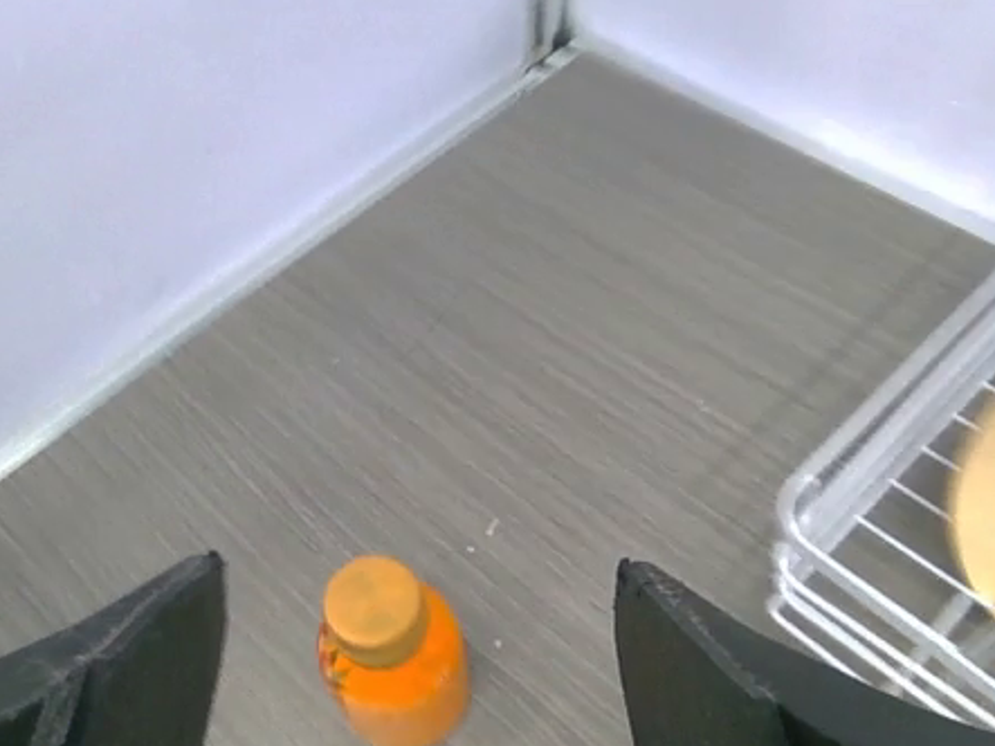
If the gripper moves 0.06 m in the direction it points, is it still short of the orange bottle, or not?
A. Yes
B. No
-> A
How far sideways must you move the gripper to be aligned with the orange bottle?
-> Left by 0.013 m
